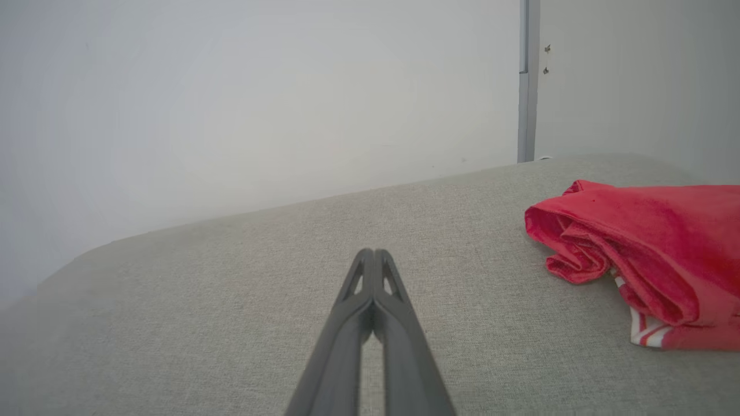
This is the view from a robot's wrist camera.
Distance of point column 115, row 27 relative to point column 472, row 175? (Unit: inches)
26.2 inches
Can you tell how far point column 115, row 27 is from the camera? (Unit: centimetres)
47.6 centimetres
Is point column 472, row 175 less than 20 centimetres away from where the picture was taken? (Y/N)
N
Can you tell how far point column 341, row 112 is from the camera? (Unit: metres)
0.561 metres
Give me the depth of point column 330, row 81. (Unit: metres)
0.531 metres
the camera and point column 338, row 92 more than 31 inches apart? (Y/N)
N
